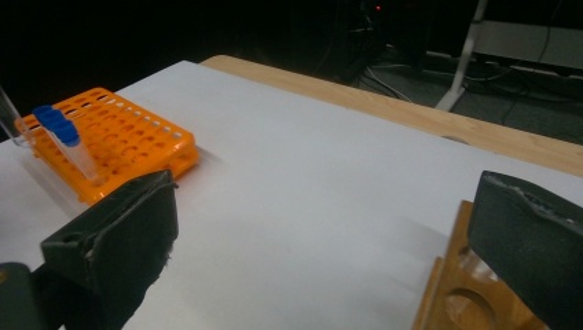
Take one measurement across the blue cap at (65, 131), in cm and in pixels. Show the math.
Physical size ≈ 2.2 cm
Edge pixels: (59, 123), (76, 144)
Apparent size = √((76 − 59)² + (144 − 123)²) = 27 px
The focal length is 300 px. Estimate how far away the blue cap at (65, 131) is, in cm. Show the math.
Distance = focal length × physical size ÷ apparent size = 300 × 2.2 ÷ 27 = 24.4 cm
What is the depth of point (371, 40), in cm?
186.3
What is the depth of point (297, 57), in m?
1.628
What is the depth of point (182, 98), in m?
0.517
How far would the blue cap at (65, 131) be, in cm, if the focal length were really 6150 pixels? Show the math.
Distance = focal length × physical size ÷ apparent size = 6150 × 2.2 ÷ 27 = 501.1 cm
